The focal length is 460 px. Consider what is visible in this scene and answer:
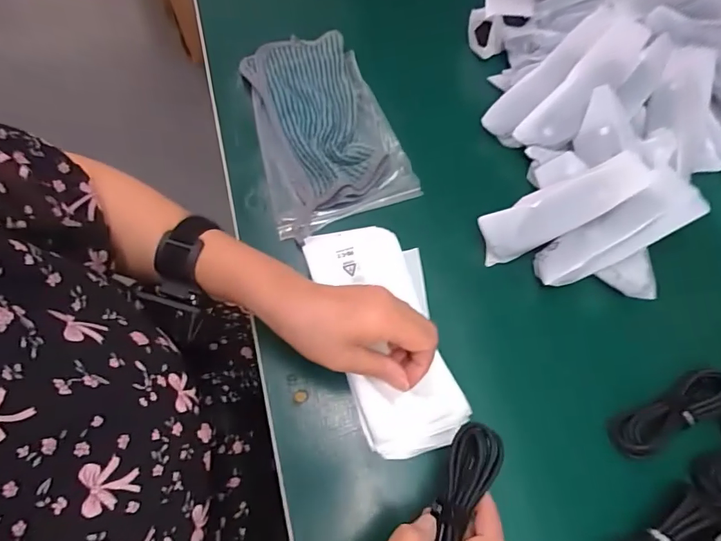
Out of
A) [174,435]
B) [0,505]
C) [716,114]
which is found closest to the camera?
[0,505]

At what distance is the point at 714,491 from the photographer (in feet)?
1.160

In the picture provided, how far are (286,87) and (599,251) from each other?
356 millimetres

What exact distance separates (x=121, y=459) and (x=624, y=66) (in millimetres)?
526

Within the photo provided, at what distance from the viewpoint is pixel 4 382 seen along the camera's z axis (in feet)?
0.645

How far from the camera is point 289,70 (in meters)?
0.506

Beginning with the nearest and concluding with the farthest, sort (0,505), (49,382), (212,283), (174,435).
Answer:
1. (0,505)
2. (49,382)
3. (174,435)
4. (212,283)

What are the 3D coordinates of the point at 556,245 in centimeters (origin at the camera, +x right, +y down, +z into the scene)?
(18.1, -2.3, 42.2)

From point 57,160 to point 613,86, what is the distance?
0.488m

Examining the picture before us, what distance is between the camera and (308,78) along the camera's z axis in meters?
0.498

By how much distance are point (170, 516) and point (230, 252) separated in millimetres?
182

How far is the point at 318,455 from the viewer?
0.381 meters

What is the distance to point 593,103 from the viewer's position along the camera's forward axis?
444 millimetres

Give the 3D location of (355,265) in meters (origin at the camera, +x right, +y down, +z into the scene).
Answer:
(-0.004, -0.004, 0.403)

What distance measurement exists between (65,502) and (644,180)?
46.6cm

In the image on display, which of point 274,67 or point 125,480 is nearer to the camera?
point 125,480

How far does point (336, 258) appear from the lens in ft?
1.323

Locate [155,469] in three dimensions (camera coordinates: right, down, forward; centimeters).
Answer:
(-10.8, 10.5, 24.2)

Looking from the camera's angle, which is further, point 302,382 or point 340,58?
point 340,58

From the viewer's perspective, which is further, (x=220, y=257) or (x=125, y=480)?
(x=220, y=257)

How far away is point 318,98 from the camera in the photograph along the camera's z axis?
495mm

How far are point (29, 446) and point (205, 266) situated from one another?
17.3cm

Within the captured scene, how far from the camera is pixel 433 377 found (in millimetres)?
373
